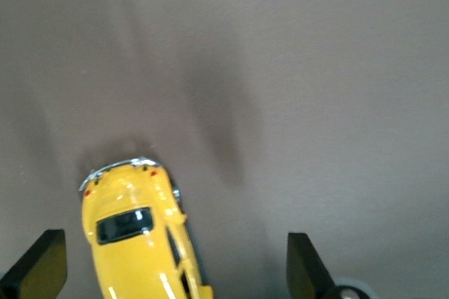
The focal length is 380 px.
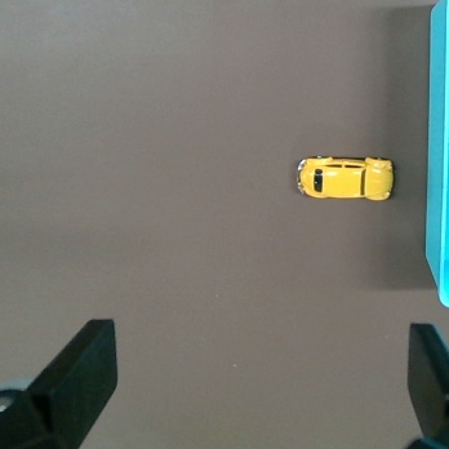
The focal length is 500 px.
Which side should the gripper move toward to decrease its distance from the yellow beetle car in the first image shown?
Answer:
left
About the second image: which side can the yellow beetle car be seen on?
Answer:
right
